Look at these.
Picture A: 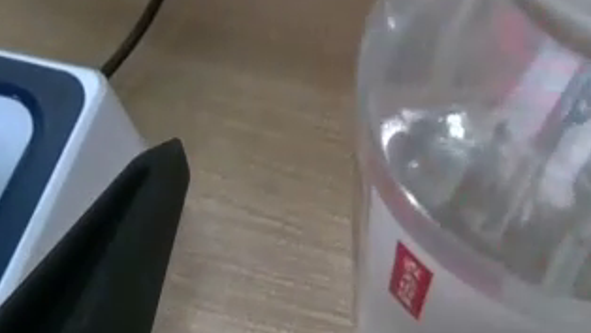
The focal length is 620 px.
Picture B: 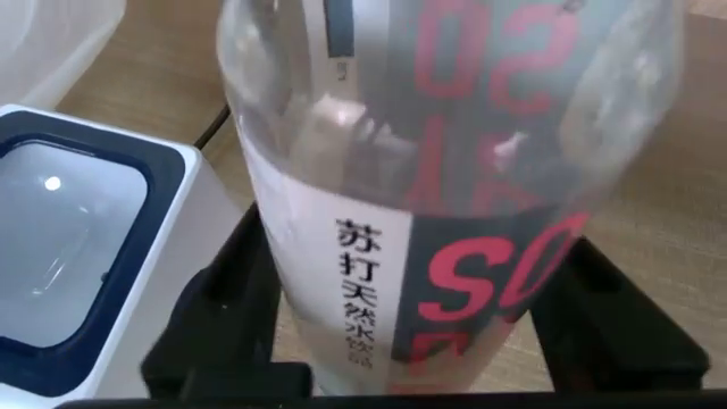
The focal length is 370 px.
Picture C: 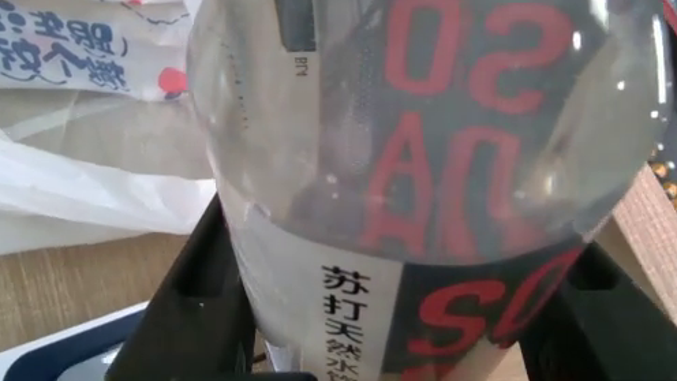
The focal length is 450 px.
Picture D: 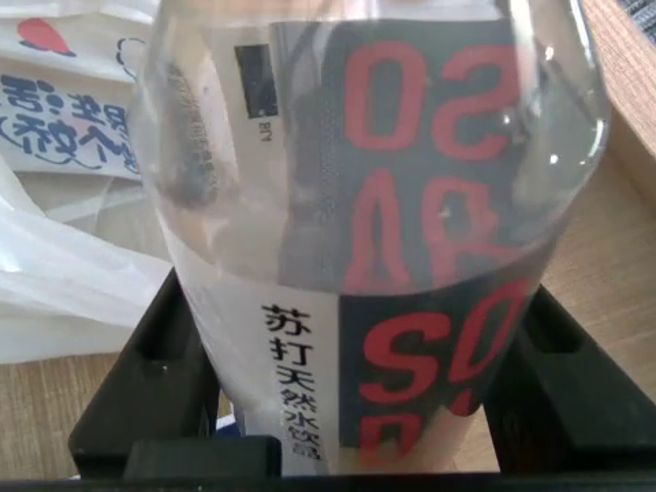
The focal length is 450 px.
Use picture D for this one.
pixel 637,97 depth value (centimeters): 22.3
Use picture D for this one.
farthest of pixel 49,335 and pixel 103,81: pixel 103,81
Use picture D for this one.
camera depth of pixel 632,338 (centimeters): 32.0
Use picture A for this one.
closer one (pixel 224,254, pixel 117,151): pixel 117,151
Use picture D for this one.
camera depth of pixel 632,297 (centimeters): 31.9
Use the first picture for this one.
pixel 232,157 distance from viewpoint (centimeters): 22.9
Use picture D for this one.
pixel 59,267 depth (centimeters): 11.3
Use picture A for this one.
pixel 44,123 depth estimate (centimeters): 16.3
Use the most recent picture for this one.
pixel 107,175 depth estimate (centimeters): 23.4
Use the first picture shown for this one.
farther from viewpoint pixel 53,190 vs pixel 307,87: pixel 307,87
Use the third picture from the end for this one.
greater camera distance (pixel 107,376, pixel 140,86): pixel 140,86
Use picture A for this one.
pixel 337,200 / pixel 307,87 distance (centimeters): 5.2
